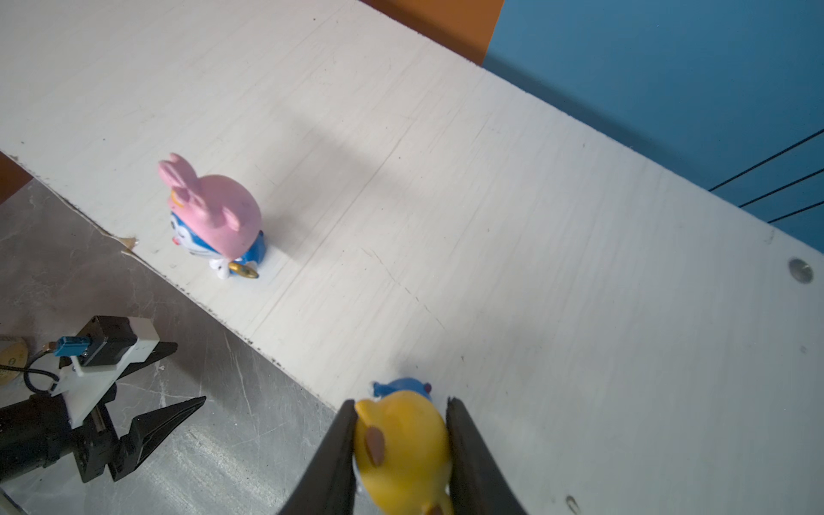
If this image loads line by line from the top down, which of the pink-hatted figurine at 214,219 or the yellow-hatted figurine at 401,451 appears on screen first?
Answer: the pink-hatted figurine
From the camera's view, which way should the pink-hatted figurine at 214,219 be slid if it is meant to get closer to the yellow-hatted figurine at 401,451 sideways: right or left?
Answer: right
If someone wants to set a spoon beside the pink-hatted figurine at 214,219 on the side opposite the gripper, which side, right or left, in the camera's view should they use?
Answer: left
